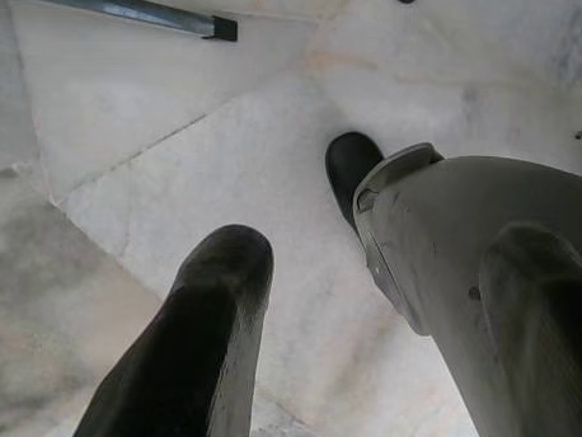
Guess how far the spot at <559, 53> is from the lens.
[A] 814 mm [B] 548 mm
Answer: B
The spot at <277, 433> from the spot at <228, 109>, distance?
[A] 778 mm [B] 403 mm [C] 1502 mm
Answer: B
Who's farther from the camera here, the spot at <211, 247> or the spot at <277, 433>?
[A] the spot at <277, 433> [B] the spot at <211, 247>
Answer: A
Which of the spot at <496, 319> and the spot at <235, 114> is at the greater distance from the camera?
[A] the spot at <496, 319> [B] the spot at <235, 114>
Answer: B
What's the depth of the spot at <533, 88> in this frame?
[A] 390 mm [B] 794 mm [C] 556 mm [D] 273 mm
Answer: C
